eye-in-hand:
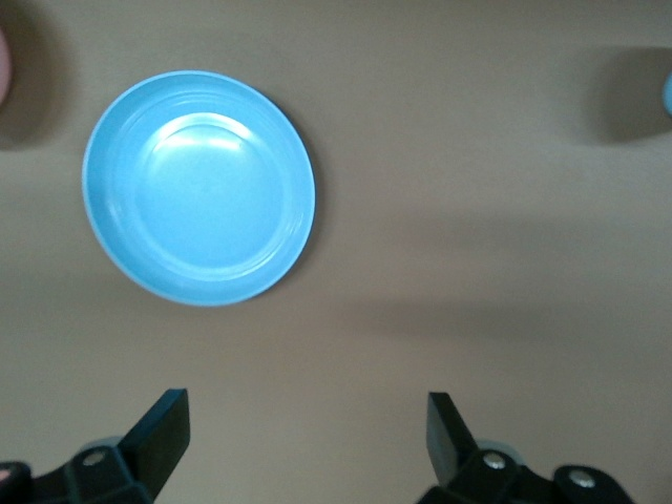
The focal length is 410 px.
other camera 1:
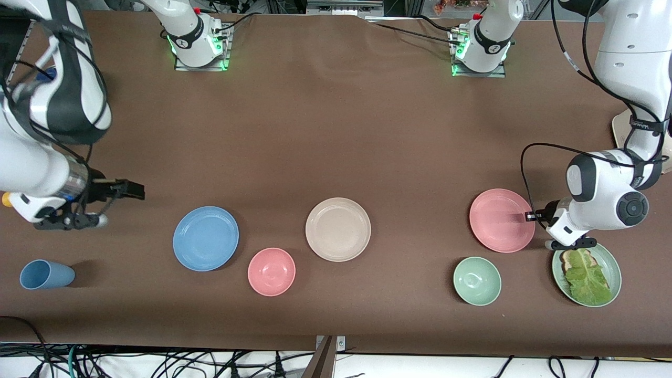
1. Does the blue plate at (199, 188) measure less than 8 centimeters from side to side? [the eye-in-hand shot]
nope
